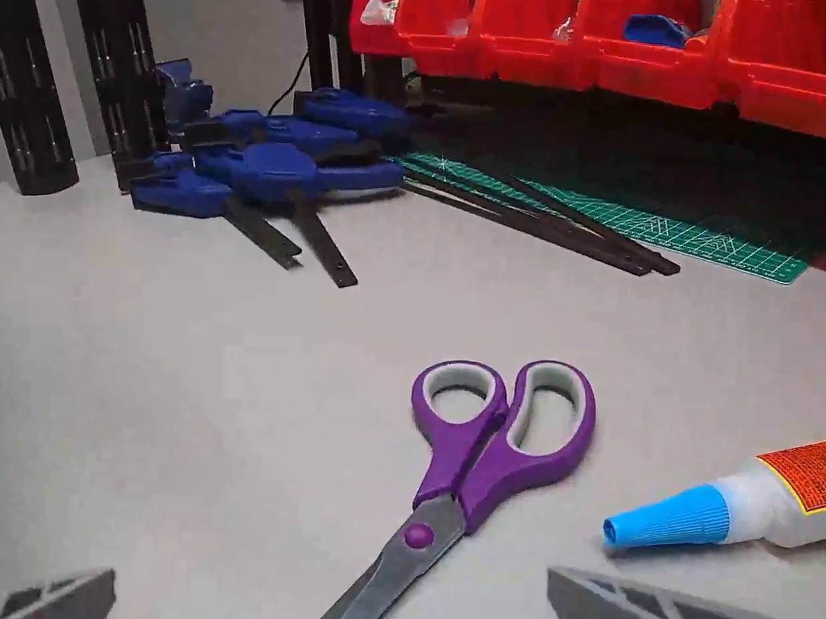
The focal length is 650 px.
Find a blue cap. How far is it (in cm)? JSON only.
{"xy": [694, 515], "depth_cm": 19.6}
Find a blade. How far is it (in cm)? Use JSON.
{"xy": [398, 565], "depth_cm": 20.8}
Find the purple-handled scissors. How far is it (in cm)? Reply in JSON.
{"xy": [481, 465], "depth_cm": 23.4}
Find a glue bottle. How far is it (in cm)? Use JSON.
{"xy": [796, 497], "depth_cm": 19.1}
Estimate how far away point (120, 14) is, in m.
0.603
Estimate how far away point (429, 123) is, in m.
0.641
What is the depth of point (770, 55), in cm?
35.0
